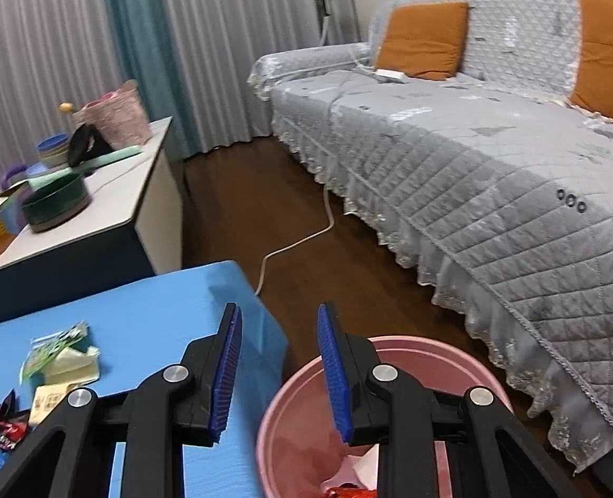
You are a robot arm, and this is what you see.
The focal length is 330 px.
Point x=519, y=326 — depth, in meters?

about 0.433 meters

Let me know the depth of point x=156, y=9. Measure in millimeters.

about 1507 millimeters

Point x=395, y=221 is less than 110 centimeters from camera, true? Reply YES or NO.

YES

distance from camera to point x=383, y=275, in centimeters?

about 87.5 centimeters

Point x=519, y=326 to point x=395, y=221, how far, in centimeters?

about 40.5 centimeters

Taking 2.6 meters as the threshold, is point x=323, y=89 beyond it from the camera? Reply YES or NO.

NO

